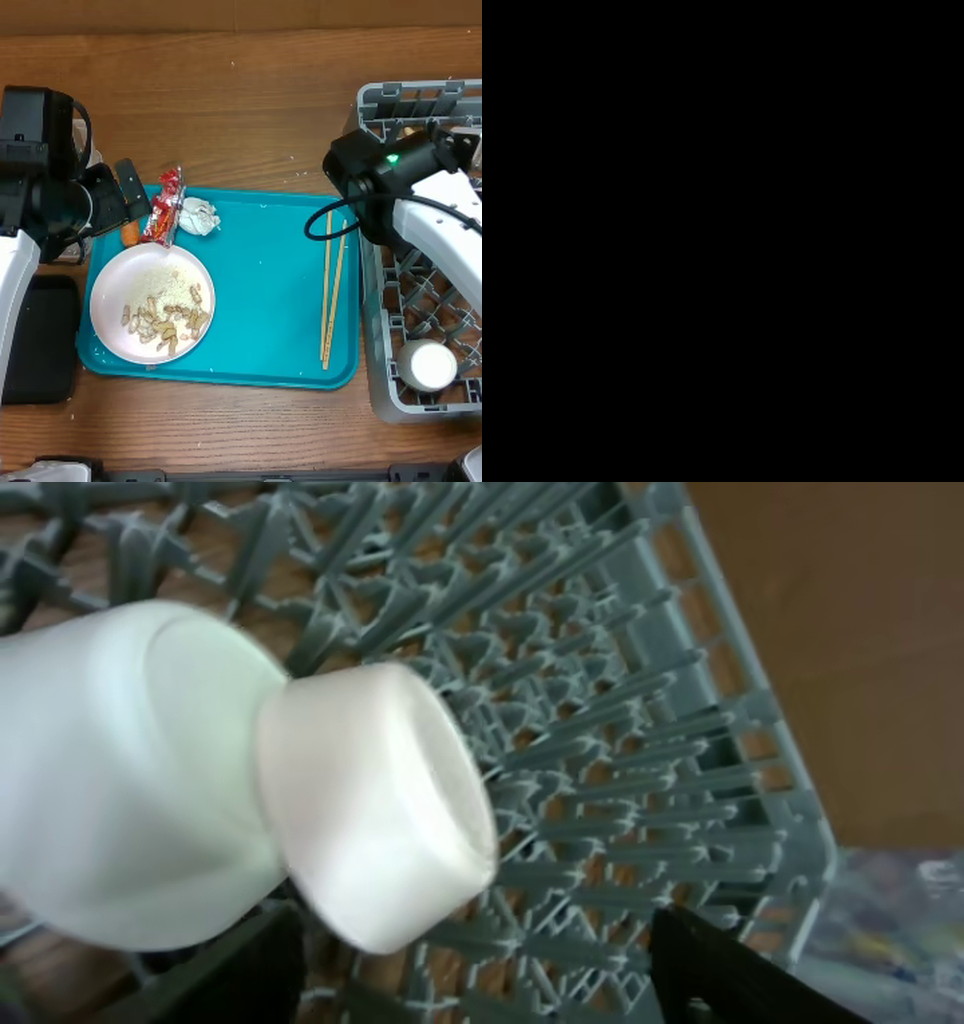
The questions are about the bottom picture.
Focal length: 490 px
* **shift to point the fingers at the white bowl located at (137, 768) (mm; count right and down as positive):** [-88, -15]
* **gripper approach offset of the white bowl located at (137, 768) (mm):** 39
